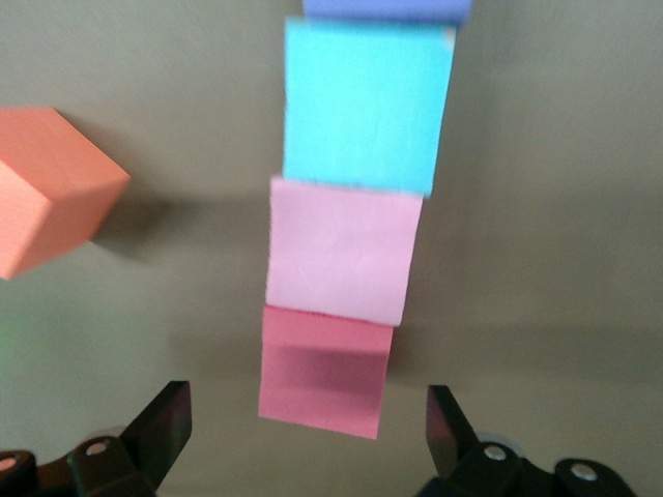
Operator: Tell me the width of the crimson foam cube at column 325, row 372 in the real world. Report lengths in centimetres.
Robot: 6.1 cm
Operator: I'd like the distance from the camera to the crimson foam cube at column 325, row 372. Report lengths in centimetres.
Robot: 19.4 cm
